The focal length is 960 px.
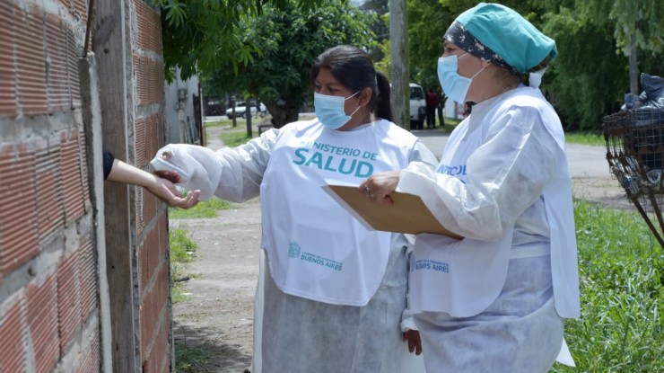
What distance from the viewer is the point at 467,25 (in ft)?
9.64

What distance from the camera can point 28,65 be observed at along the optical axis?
1747 mm

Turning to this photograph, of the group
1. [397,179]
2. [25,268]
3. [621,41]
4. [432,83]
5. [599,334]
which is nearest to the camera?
[25,268]

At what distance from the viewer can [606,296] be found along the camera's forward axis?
6.07 meters

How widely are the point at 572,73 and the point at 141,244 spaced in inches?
1117

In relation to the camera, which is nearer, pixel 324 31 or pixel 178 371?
pixel 178 371

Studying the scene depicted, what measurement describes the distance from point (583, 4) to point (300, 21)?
791 cm

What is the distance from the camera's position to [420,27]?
38594 millimetres

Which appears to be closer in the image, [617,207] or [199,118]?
[617,207]

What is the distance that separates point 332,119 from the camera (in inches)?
150

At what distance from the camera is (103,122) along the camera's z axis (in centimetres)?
315

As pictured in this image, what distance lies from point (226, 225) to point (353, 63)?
342 inches

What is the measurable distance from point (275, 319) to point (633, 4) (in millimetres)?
11416

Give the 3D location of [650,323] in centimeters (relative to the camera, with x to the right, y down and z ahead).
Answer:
(179, 77, 539)

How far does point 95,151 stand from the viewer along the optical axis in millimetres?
2516

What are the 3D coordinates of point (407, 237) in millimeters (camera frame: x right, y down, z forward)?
(298, 201, 3773)

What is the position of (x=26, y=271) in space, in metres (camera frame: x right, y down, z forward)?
(-0.54, 0.15, 1.69)

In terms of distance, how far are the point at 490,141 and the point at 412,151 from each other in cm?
111

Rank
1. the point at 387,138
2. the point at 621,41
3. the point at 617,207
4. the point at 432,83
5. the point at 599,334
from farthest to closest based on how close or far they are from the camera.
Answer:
the point at 432,83 → the point at 621,41 → the point at 617,207 → the point at 599,334 → the point at 387,138

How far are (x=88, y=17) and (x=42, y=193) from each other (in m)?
0.80

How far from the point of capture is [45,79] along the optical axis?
1902mm

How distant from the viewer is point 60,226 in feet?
6.66

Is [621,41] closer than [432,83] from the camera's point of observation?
Yes
